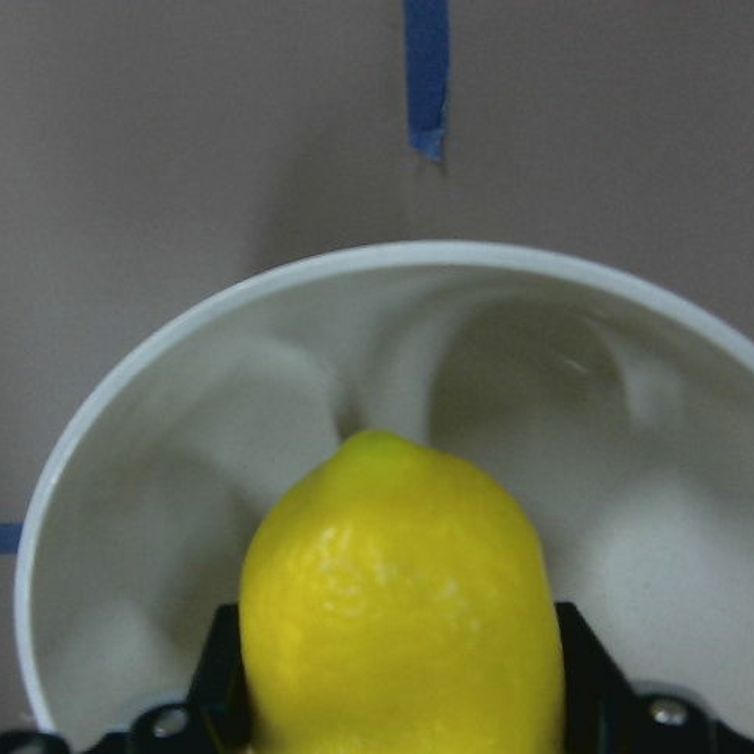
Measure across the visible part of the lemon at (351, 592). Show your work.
Real size ≈ 5.8 cm
Endpoints: (241, 592), (549, 592)
Apparent size = 549 - 241 = 308 px
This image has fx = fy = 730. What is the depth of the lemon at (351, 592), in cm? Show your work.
Depth = focal length × real size / apparent size = 730 × 5.8 / 308 = 13.7 cm
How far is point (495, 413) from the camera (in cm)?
18.5
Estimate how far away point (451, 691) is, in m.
0.131
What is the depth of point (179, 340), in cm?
12.1
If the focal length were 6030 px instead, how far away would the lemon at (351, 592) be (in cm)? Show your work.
Depth = focal length × real size / apparent size = 6030 × 5.8 / 308 = 113.6 cm
